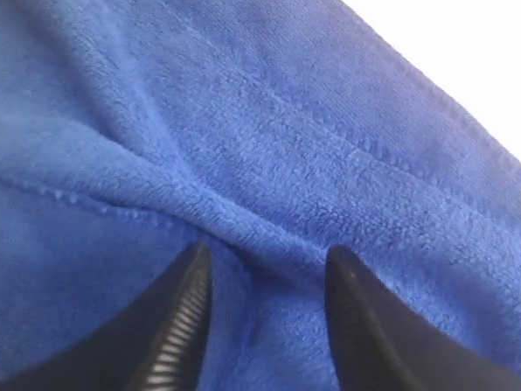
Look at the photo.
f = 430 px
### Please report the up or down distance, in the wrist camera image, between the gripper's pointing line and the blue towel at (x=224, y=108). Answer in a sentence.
Offset is 39 millimeters up.

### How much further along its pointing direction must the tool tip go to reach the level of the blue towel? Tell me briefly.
35 millimeters along the approach axis.

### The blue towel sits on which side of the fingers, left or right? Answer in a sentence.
Pretty sure it's left.

